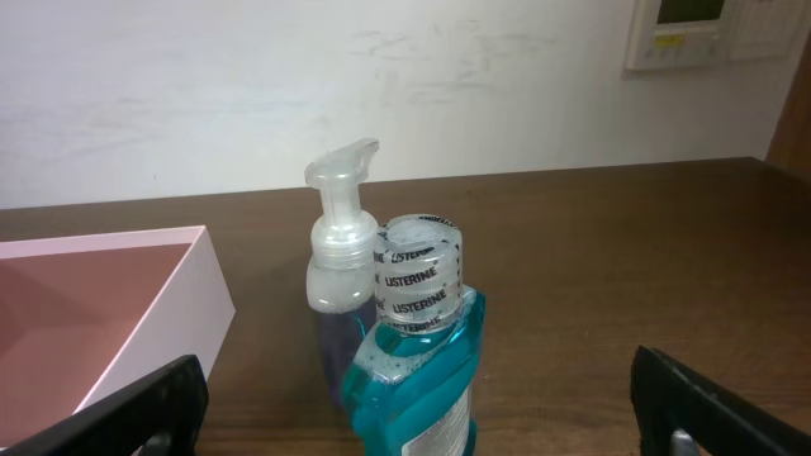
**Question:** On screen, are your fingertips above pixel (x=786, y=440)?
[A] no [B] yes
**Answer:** B

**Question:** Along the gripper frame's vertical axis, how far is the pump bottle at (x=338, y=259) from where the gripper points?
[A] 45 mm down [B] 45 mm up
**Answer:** A

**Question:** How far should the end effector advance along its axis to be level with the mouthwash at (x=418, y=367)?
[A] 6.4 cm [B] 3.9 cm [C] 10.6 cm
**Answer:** B

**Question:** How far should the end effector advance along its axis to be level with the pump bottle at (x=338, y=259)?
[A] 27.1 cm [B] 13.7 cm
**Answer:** B

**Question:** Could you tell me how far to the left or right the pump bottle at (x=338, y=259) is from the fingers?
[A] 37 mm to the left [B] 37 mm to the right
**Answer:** A

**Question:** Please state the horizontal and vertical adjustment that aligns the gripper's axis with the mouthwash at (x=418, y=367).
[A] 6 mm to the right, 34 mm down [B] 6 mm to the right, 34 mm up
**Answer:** A

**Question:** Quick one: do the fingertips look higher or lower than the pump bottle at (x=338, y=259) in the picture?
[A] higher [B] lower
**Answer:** B

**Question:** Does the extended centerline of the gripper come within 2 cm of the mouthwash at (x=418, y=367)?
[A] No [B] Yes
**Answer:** A

